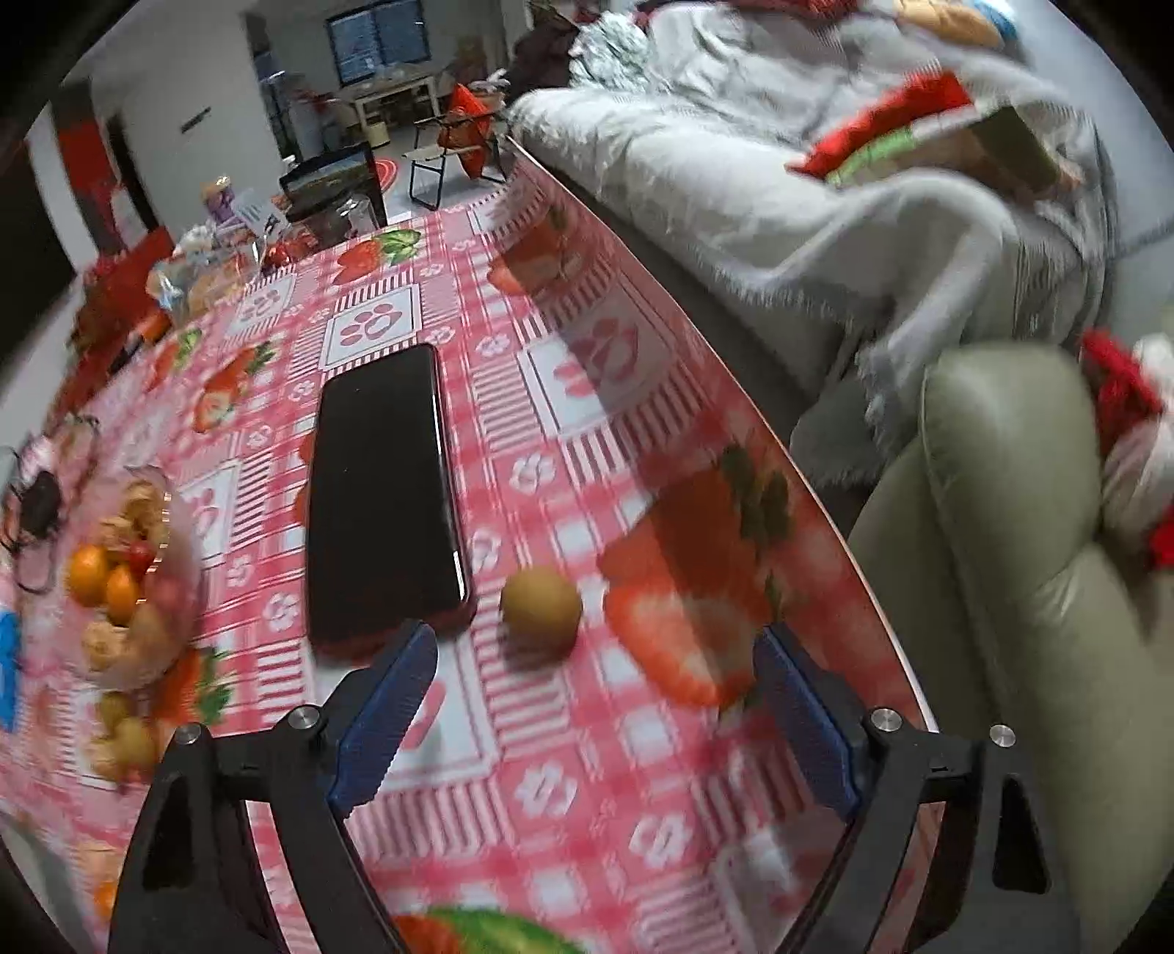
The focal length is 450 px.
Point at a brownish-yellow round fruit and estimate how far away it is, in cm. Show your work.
Location: (540, 601)
Edge pixels: (500, 599), (581, 616)
Size in pixels = √((581 - 500)² + (616 - 599)²) = 83 px
Real size ≈ 2.6 cm
Depth = focal length × real size / size in pixels = 450 × 2.6 / 83 = 14.1 cm
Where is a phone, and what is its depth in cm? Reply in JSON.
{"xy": [385, 541], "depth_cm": 16.5}
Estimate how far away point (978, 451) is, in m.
0.268
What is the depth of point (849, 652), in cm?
9.8
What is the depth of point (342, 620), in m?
0.148
